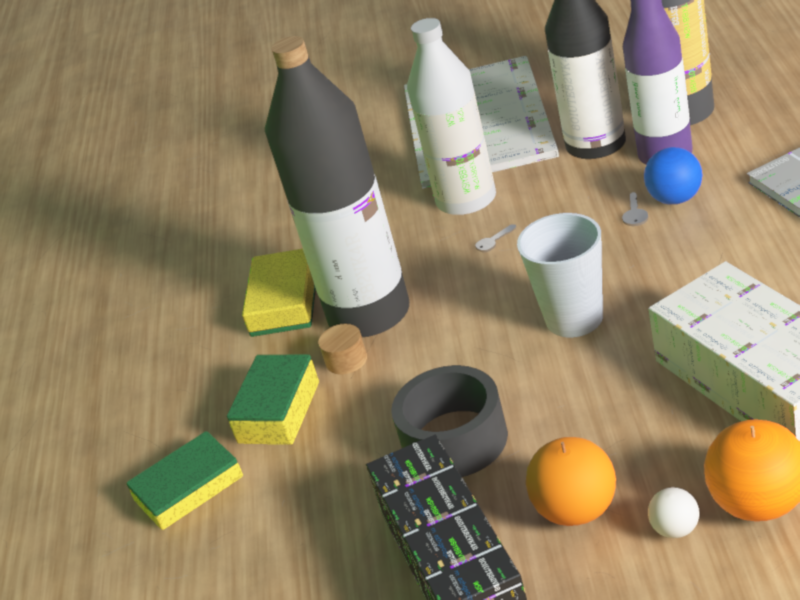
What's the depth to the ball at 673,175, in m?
The ball at 673,175 sits about 1.44 metres away.
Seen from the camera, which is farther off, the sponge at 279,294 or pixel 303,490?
The sponge at 279,294 is more distant.
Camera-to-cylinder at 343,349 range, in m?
Estimated at 1.37 metres.
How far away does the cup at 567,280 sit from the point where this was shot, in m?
1.30 metres or so.
